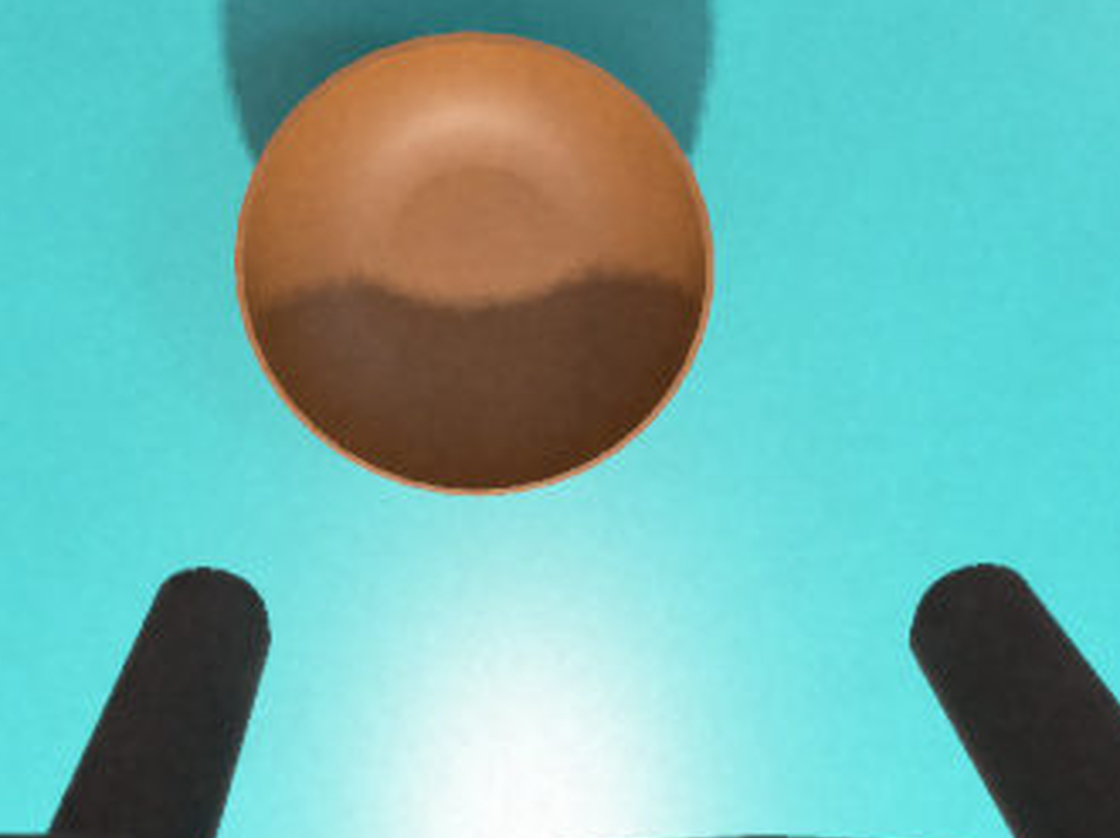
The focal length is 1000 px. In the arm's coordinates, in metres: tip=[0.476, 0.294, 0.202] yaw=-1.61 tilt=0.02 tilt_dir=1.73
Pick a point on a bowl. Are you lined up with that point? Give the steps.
Bowl: pixel (473, 262)
Spot straight below the gripper: (529, 85)
Gap right in the picture ≈ -0.020 m
Gap up in the picture ≈ -0.068 m
Picture right, in the arm's axes = (cos(yaw), sin(yaw)) = (cos(-1.61), sin(-1.61)) = (-0.039, -0.999)
Picture up, in the arm's axes = (-sin(yaw), cos(yaw)) = (0.999, -0.039)
Move = gap right × picture right + gap up × picture up = -0.020 × (-0.039, -0.999) + (-0.068) × (0.999, -0.039) = (-0.067, 0.023) m
New position = tip + move = (0.476, 0.294) + (-0.067, 0.023) = (0.409, 0.317) m
Length of the move = √((-0.067)² + 0.023²) = 0.071 m
Lined up (within 0.02 m)? 0.071 ≥ 0.02, so no
